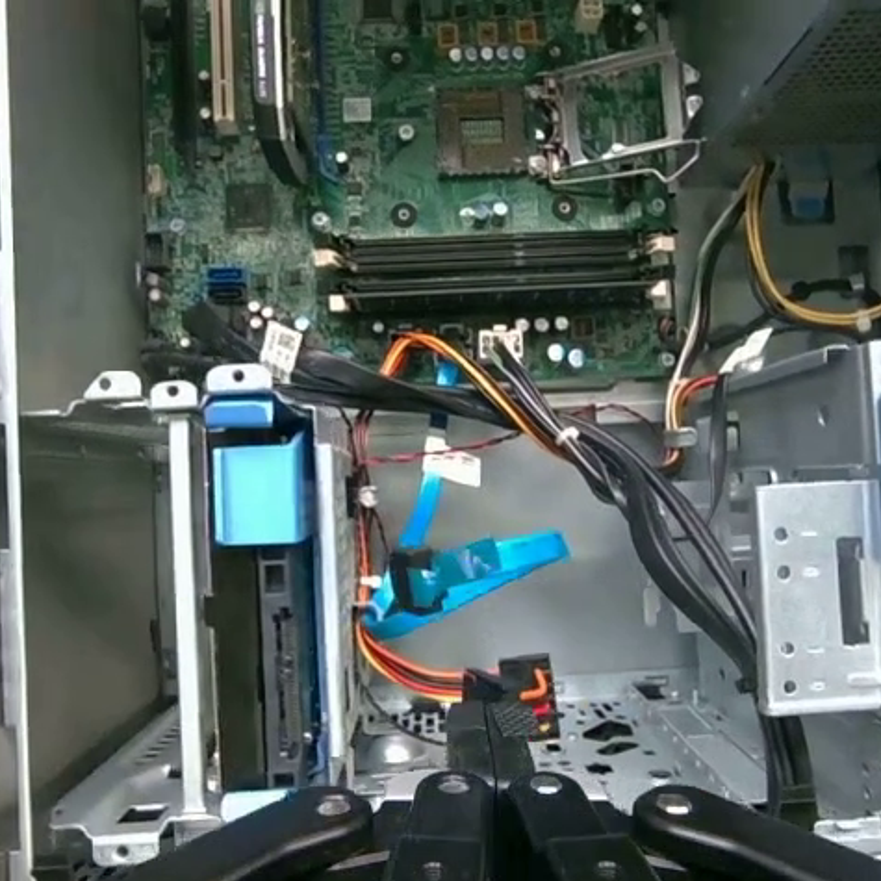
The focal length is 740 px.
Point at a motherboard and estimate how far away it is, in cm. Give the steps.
Pixel: (355, 156)
Edge pixels: (147, 193), (670, 193)
Size in pixels = 670 − 147 = 523 px
Real size ≈ 24.2 cm
Distance from the camera = focal length × real size ÷ size in pixels = 740 × 24.2 ÷ 523 = 34.2 cm
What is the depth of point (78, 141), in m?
0.280
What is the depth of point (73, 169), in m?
0.273
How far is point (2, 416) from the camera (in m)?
0.186
